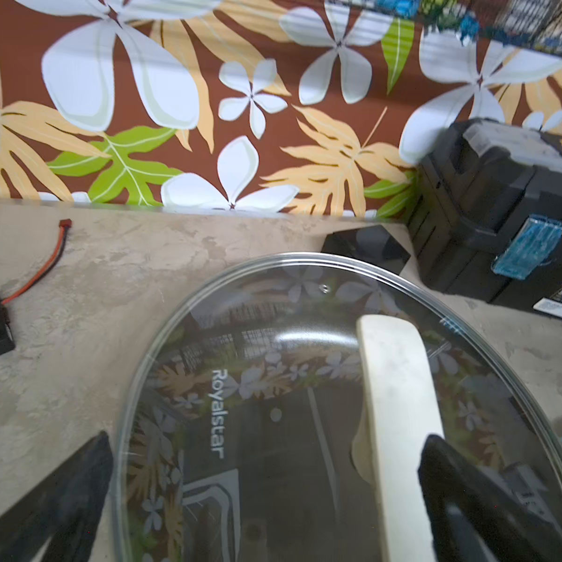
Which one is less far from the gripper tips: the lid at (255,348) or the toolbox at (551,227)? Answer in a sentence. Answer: Of the toolbox at (551,227) and the lid at (255,348), the fingertips are closer to the lid.
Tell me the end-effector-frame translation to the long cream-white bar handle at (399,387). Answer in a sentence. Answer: The hand-frame displacement from the fingertips to the long cream-white bar handle at (399,387) is 6.9 cm right, 3.7 cm down and 6.2 cm forward.
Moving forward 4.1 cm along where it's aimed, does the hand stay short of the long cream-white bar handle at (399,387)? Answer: Yes
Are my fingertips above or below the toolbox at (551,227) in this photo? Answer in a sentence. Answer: The fingertips appear below the toolbox at (551,227) in the photo.
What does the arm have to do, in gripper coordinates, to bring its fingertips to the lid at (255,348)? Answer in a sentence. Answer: In the end effector's frame, the offset from the fingertips to the lid at (255,348) is 1.4 cm left, 10.6 cm down and 17.8 cm forward.
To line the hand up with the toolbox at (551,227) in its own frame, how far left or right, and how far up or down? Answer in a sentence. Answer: To line the gripper up with the toolbox at (551,227) in its own frame, it should move 32.5 cm right and 2.8 cm down.
